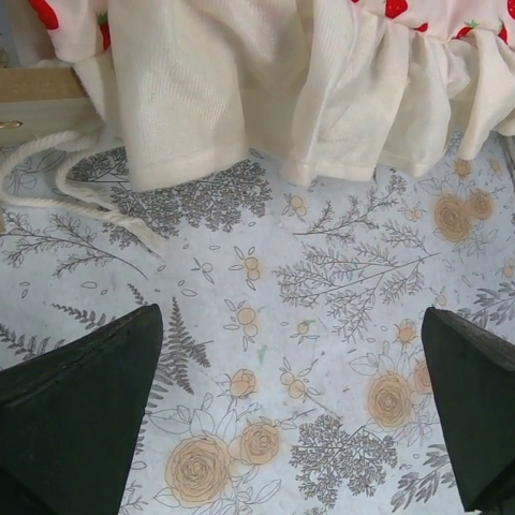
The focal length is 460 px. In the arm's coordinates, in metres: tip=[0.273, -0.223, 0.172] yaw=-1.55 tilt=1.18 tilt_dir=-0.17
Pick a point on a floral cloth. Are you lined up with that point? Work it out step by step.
Floral cloth: pixel (292, 423)
Going straight down, the gripper lands at: (184, 352)
Offset right in the picture ~ 0.076 m
Offset up in the picture ~ -0.044 m
Picture right, in the arm's axes = (cos(yaw), sin(yaw)) = (cos(-1.55), sin(-1.55)) = (0.021, -1.000)
Picture up, in the arm's axes = (-sin(yaw), cos(yaw)) = (1.000, 0.021)
Move = offset right * picture right + offset up * picture up = 0.076 * (0.021, -1.000) + (-0.044) * (1.000, 0.021) = (-0.042, -0.077) m
Target = tip + move = (0.273, -0.223) + (-0.042, -0.077) = (0.231, -0.300) m
Distance to move = sqrt((-0.042)**2 + (-0.077)**2) = 0.088 m
Lined up (within 0.02 m)? 0.088 >= 0.02, so no
